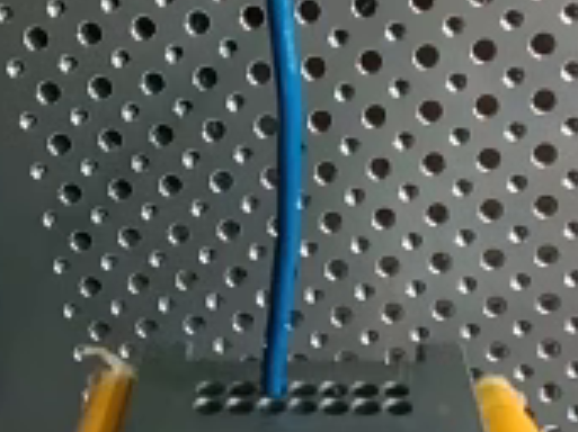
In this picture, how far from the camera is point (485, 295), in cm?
39.4
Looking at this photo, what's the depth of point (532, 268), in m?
0.389
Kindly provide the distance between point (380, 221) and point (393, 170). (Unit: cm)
2.2
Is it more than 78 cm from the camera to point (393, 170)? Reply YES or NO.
NO
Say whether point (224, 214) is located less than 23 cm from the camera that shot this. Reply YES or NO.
NO
